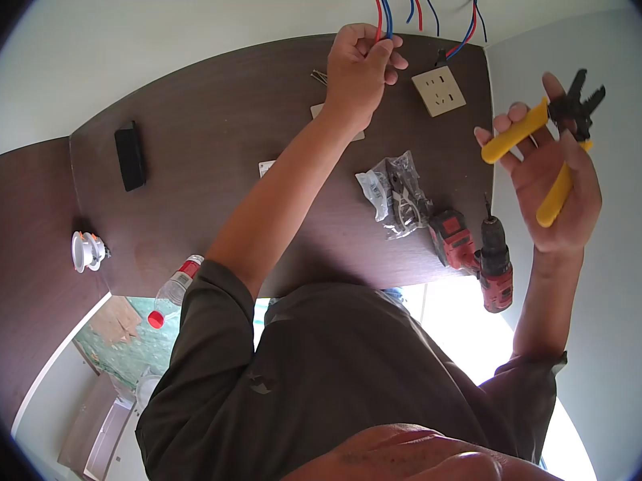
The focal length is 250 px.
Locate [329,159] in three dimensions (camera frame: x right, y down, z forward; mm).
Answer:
(9, -89, 263)

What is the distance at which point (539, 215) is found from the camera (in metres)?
0.145

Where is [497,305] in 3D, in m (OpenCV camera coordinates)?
(0.274, 0.105, 0.304)

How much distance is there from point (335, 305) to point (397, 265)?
0.723ft

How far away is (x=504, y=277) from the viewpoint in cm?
28.3

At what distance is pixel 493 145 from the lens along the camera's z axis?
0.551 ft

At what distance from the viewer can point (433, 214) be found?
496 millimetres

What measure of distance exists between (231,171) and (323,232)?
0.770 ft

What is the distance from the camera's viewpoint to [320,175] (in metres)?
0.270

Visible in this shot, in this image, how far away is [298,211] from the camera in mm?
287

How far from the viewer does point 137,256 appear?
567mm

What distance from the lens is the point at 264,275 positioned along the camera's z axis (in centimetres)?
29.3

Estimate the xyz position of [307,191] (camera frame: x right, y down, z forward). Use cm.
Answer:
(-1.5, -5.5, 27.4)

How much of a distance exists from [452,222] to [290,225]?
13.57 inches

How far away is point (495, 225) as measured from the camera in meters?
0.265

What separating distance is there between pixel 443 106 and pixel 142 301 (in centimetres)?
223.9
